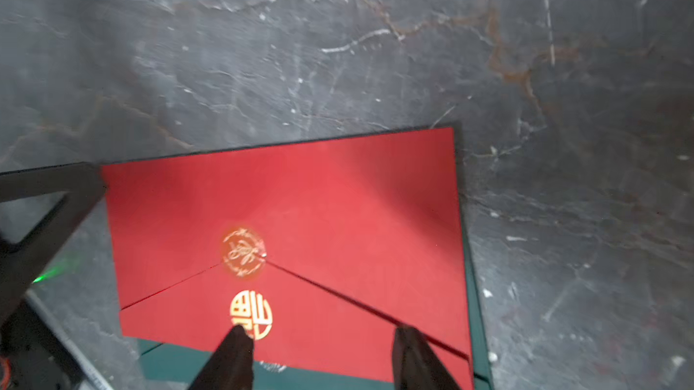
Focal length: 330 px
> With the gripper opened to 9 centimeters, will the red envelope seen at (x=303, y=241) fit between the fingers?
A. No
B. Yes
A
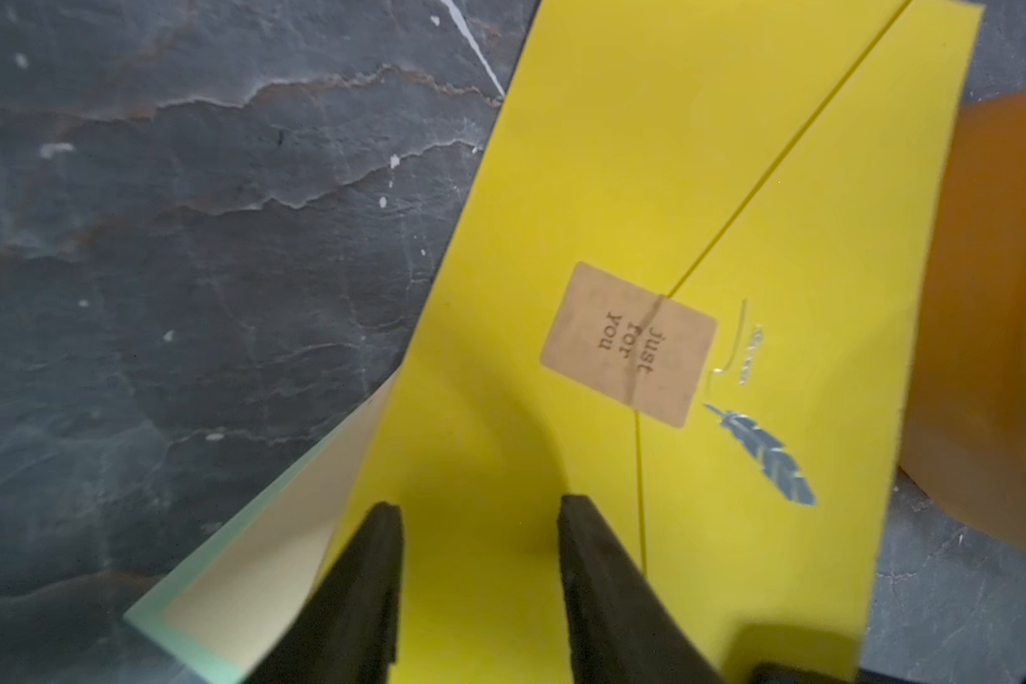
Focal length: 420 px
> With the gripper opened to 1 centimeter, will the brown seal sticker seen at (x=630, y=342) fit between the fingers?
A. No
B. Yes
A
